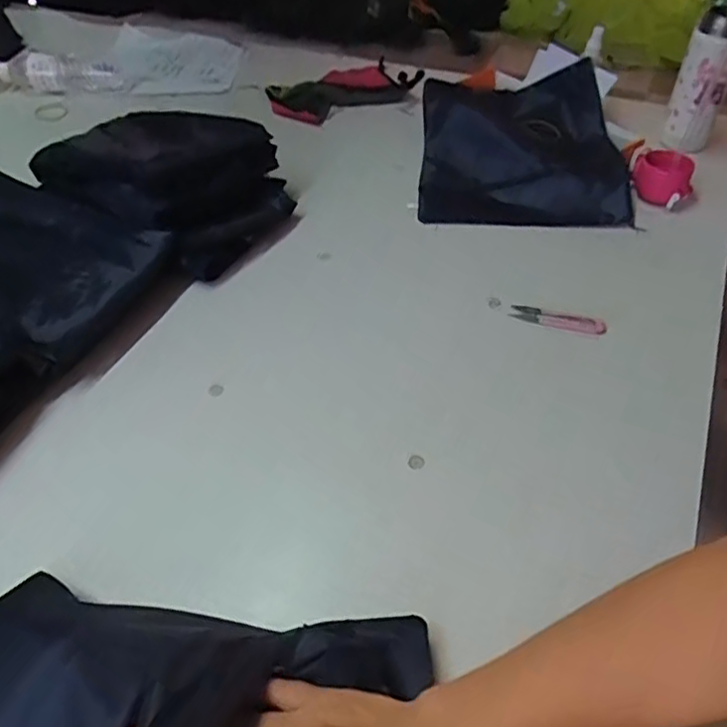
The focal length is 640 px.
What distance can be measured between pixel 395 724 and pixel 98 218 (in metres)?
0.635

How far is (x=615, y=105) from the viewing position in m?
0.972

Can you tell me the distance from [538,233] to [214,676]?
648 mm

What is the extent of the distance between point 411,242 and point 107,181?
1.243 ft

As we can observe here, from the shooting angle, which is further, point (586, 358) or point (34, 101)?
point (34, 101)

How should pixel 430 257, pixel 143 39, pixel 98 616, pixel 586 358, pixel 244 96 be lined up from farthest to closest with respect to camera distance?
pixel 143 39 > pixel 244 96 > pixel 430 257 > pixel 586 358 > pixel 98 616

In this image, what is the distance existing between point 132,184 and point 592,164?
615mm

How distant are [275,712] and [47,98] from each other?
1.145 meters

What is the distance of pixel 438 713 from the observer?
342mm

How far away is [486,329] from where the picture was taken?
2.441ft

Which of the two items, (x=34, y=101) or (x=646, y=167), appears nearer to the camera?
(x=646, y=167)

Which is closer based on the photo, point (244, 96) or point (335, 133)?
point (335, 133)

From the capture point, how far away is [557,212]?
32.85 inches

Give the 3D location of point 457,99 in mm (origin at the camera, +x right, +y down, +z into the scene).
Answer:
(151, -424, 1024)

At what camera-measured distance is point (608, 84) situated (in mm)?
938

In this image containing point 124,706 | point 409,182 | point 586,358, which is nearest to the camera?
point 124,706

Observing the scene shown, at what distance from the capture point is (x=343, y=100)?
110.7cm

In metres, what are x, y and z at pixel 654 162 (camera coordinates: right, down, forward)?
(0.382, -0.264, 0.835)

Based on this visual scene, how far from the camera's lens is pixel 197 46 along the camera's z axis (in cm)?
119.9

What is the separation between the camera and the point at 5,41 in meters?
1.359

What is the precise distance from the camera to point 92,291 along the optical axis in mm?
678

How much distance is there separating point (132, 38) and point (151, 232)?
0.822 metres

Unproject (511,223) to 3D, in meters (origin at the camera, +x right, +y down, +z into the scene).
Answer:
(0.197, -0.185, 0.843)
